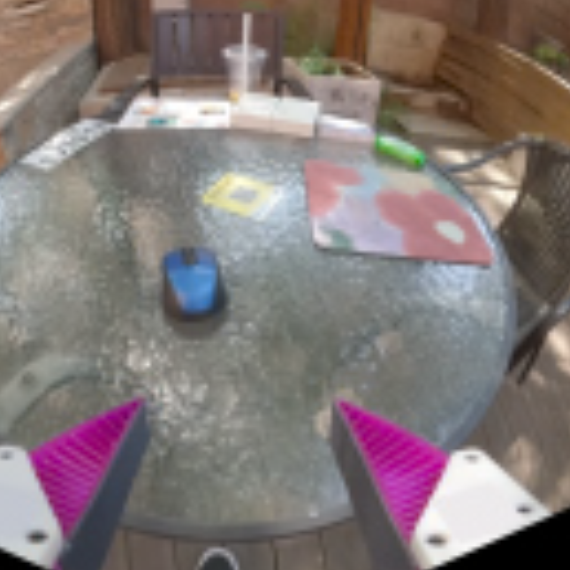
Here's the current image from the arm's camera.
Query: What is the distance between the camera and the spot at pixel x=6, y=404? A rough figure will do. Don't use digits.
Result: Two hundred fifty-six millimetres
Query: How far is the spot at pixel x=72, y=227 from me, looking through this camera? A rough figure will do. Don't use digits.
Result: Four hundred eighteen millimetres
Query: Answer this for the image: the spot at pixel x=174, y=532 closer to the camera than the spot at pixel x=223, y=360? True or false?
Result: True
